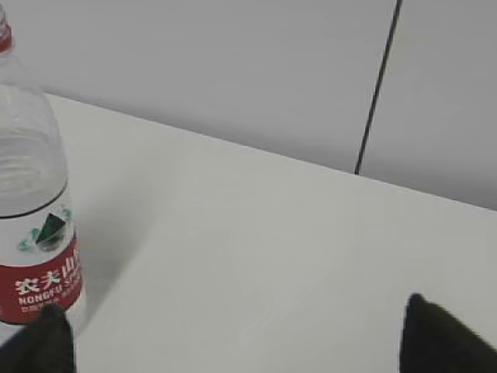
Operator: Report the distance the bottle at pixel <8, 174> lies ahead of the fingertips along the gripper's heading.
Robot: 203 mm
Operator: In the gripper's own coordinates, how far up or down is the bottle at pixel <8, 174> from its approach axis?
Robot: down: 40 mm
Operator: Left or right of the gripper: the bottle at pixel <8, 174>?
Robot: left
